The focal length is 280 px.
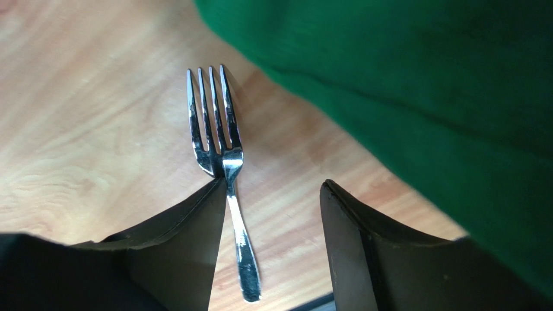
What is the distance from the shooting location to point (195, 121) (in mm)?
138

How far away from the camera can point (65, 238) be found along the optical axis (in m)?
0.178

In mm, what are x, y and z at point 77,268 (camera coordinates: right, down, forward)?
(-31, 18, 44)

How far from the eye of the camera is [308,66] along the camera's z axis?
0.128 meters

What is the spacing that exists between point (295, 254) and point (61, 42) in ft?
0.570

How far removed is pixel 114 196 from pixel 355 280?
14.3 centimetres

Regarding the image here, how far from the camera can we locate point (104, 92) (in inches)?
5.23

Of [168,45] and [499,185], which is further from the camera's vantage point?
[499,185]

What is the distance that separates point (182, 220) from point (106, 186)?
96 millimetres

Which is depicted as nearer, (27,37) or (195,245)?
(195,245)

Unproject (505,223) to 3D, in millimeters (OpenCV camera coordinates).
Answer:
(147, 43, 174)

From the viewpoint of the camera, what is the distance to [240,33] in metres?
0.121

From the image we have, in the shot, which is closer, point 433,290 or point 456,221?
point 433,290

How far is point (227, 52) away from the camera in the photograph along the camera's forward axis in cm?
12.5

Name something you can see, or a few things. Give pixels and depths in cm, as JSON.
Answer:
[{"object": "fork", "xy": [224, 155], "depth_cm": 14.5}, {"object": "green garment", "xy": [422, 97], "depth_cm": 13.5}]

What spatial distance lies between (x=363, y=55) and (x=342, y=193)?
0.207ft

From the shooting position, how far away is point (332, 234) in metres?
0.118

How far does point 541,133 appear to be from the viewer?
0.145 m
